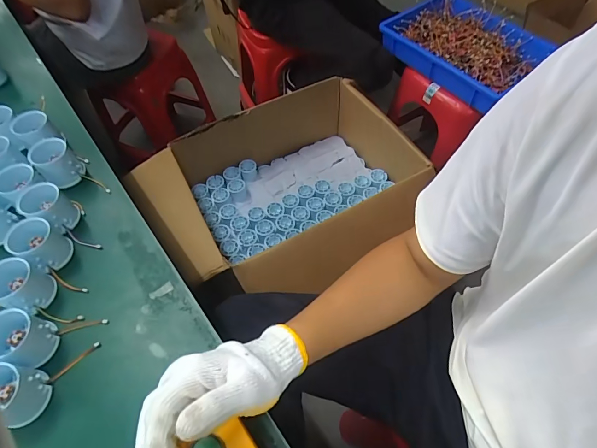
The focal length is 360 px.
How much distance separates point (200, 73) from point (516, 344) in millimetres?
2300

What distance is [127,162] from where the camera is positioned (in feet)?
4.994

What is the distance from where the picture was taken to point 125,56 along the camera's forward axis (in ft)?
3.628

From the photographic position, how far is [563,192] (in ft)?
0.805

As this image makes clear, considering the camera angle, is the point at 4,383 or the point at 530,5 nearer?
the point at 4,383

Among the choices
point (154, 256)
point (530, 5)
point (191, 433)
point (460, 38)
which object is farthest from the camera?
point (530, 5)

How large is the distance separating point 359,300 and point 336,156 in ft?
3.022

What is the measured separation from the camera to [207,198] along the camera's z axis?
44.66 inches

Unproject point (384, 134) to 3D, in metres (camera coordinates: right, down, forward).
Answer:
(0.250, -0.261, 1.051)

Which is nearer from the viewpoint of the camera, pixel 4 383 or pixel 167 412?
pixel 167 412

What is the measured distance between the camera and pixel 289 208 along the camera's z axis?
1093mm

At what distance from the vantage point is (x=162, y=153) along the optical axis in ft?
3.143

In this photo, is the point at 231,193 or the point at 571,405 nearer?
the point at 571,405

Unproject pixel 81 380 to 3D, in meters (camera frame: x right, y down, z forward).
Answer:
(-0.236, 0.170, 0.392)

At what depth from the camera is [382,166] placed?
114.2cm

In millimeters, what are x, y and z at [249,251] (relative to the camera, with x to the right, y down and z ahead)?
(-137, 78, 1016)

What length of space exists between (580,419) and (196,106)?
71.31 inches

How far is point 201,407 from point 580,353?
0.294 meters

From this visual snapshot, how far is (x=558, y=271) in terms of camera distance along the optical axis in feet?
0.886

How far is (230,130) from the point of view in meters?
1.088

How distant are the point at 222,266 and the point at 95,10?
0.774m

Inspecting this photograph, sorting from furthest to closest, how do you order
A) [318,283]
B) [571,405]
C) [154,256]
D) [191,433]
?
[318,283] > [154,256] > [571,405] > [191,433]

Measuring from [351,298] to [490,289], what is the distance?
0.149 meters
